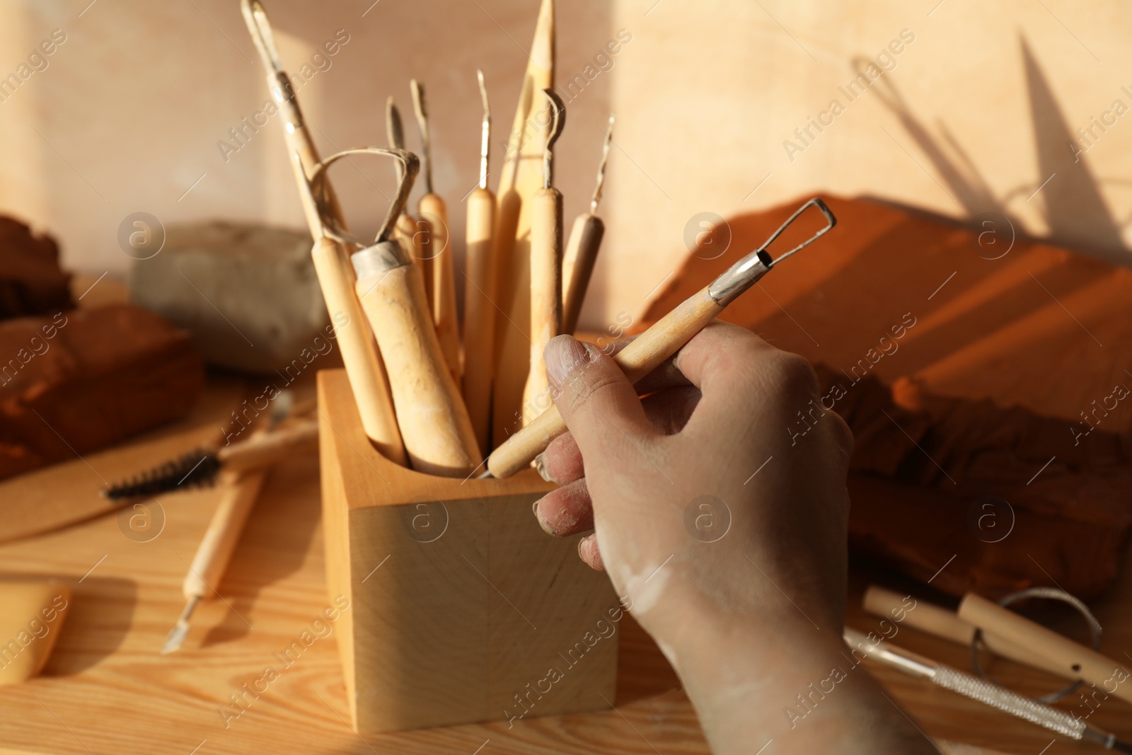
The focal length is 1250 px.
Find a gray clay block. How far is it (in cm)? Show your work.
Location: (235, 291)
Edges: (134, 262), (326, 323)
Apparent span = √((326 − 134)² + (323 − 262)²) = 201 px
Actual span ≈ 10.3 cm
Distance from the camera = focal length × actual span ÷ apparent span = 1250 × 10.3 ÷ 201 = 64.1 cm
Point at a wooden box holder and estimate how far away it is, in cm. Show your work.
Location: (454, 591)
Edges: (318, 373), (573, 710)
Apparent span = √((573 − 318)² + (710 − 373)²) = 423 px
Actual span ≈ 13.7 cm
Distance from the camera = focal length × actual span ÷ apparent span = 1250 × 13.7 ÷ 423 = 40.5 cm
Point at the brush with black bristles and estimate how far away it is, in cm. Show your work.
Location: (213, 463)
Edges: (105, 497), (317, 429)
Apparent span = √((317 − 105)² + (497 − 429)²) = 223 px
Actual span ≈ 9.7 cm
Distance from the camera = focal length × actual span ÷ apparent span = 1250 × 9.7 ÷ 223 = 54.4 cm
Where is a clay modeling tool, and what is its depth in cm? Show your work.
Location: (478, 291)
Edges: (481, 73), (481, 447)
Apparent span = 447 − 73 = 374 px
Actual span ≈ 13.2 cm
Distance from the camera = focal length × actual span ÷ apparent span = 1250 × 13.2 ÷ 374 = 44.1 cm
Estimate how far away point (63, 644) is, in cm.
44.9
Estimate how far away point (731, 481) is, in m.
0.336
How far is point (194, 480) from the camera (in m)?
0.542
